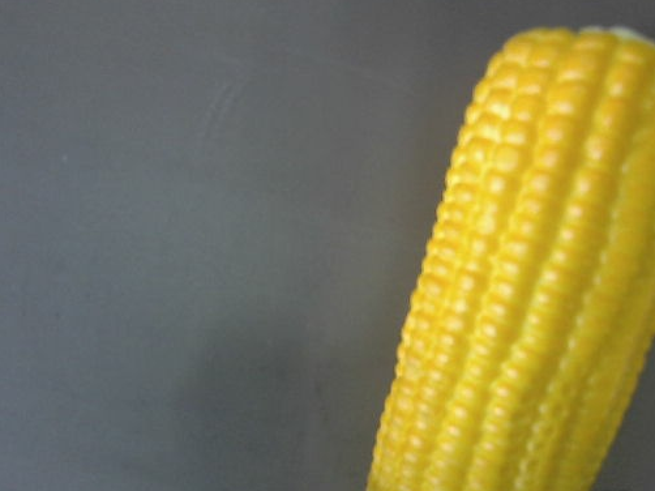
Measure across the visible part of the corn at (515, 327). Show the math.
True size ~ 4.7 cm
Edge pixels: (411, 298), (642, 364)
Apparent size = sqrt((642 - 411)**2 + (364 - 298)**2) = 240 px
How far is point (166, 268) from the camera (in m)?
0.146
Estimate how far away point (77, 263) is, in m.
0.144
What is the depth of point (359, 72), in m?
0.139
